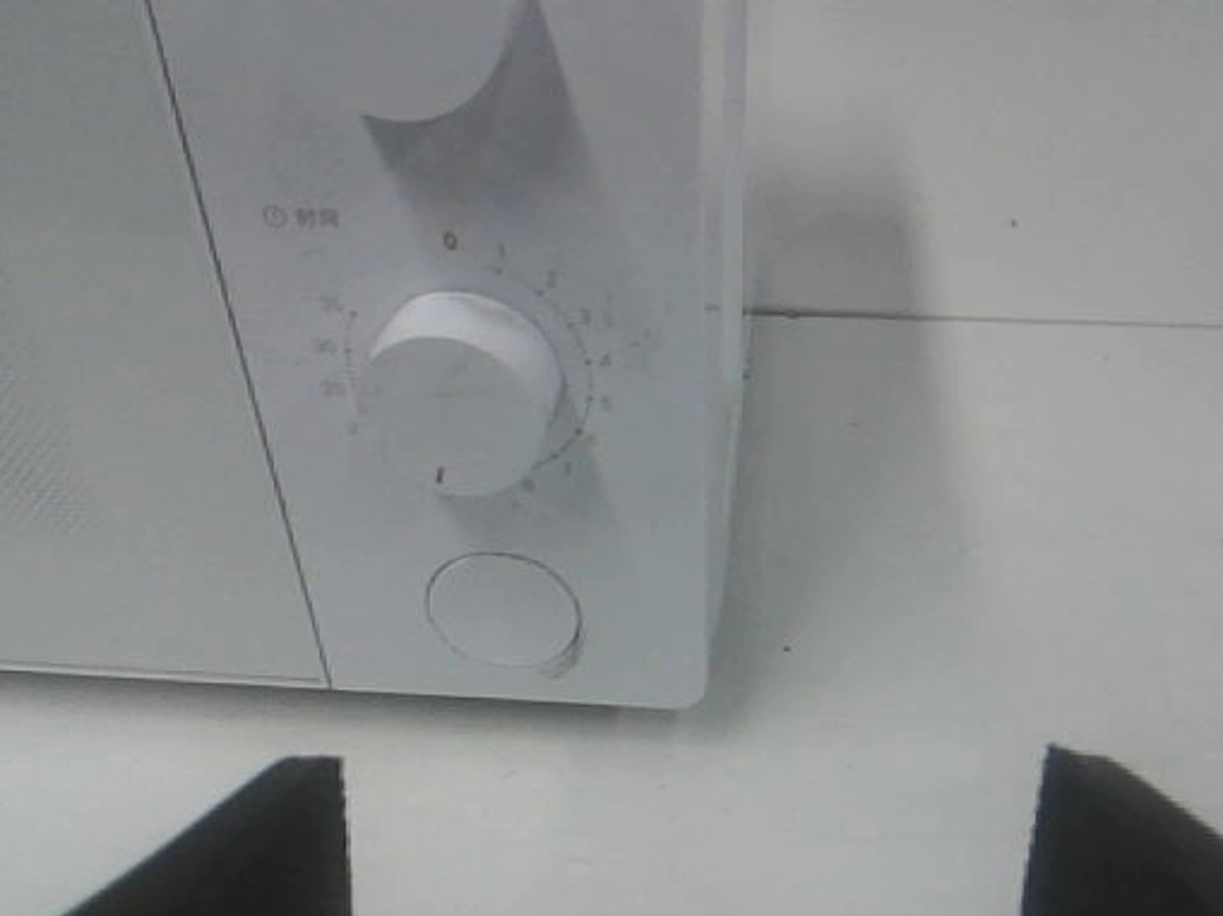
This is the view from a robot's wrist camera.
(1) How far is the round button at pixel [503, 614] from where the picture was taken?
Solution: 281 mm.
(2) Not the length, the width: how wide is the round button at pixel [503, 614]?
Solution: About 36 mm, judging by the image.
